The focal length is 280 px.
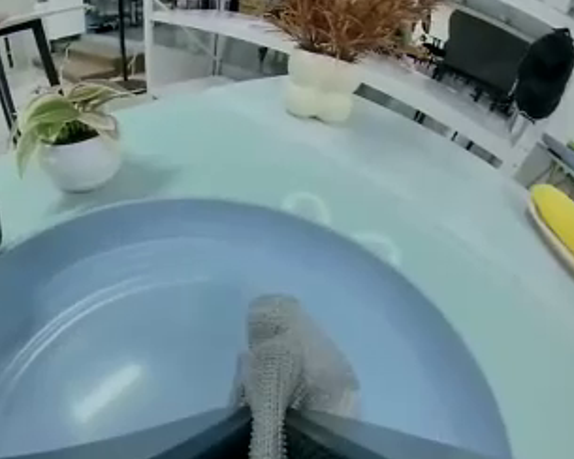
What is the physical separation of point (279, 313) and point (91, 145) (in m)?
0.162

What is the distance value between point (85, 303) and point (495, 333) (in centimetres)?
25.8

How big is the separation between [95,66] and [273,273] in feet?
10.062

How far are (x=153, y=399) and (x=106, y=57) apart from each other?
3.045m

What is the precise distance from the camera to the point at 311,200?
9.14 inches

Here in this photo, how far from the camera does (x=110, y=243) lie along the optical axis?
13.3 cm

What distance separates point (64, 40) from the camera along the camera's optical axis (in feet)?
8.982

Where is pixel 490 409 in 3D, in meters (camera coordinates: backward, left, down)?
(-0.094, -0.090, 0.075)

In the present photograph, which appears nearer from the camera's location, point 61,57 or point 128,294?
point 128,294

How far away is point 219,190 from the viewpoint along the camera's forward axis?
8.52 inches

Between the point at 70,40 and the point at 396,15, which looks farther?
the point at 70,40

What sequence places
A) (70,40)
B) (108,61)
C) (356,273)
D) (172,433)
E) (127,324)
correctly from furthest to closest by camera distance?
1. (70,40)
2. (108,61)
3. (356,273)
4. (127,324)
5. (172,433)

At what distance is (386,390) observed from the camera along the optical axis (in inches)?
4.58

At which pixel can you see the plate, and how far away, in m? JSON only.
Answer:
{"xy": [74, 345], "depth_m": 0.104}

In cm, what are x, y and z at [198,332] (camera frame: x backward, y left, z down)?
(-12.7, 4.3, 4.9)

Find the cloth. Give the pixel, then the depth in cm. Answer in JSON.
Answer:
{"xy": [275, 360], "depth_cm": 10.3}

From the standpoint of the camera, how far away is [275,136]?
0.306 m

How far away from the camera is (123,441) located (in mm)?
60

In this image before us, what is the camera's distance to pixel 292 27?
306 mm
